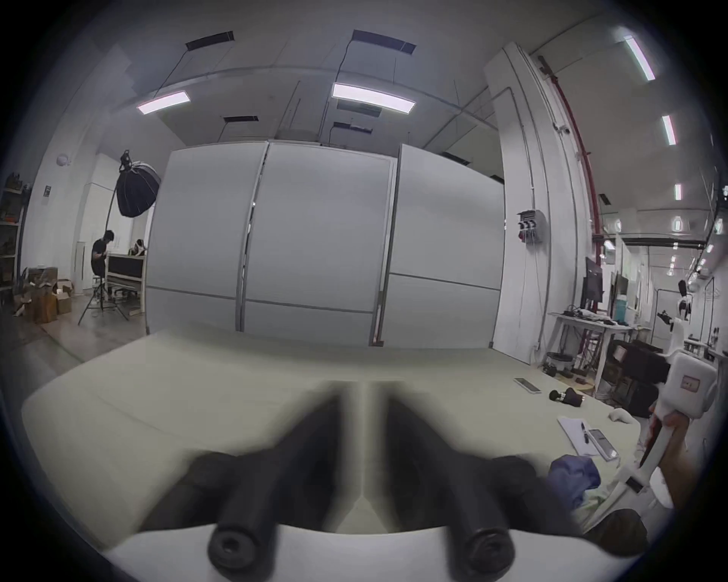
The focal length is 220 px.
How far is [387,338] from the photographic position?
159.8 cm

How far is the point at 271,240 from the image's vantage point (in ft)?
4.566

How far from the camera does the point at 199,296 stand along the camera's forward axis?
4.249 ft

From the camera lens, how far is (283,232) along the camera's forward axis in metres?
1.406

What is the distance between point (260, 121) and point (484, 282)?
7.641 meters

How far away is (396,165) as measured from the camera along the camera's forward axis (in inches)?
60.66

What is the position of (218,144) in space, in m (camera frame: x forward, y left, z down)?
(1.207, 1.180, -1.200)

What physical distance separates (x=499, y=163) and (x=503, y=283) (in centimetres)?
604.8

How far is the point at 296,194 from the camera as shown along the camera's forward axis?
139.9 centimetres

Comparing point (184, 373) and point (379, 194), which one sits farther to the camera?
point (379, 194)

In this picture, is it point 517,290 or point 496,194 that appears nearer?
point 496,194

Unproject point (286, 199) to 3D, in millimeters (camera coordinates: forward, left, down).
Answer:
(1387, 558, -659)

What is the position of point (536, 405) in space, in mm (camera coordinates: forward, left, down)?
(571, -655, 432)

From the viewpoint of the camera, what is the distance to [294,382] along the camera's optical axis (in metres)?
0.651

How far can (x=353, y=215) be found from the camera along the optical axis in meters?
1.497

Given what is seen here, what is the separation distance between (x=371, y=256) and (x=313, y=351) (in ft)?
2.739

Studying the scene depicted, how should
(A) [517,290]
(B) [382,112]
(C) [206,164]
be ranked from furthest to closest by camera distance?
1. (B) [382,112]
2. (A) [517,290]
3. (C) [206,164]

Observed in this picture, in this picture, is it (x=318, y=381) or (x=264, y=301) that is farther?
(x=264, y=301)

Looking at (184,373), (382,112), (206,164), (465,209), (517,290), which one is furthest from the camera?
(382,112)

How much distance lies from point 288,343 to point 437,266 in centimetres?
124.2

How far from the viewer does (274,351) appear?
898mm

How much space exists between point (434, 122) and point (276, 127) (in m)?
4.968

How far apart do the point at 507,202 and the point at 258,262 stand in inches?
121.31
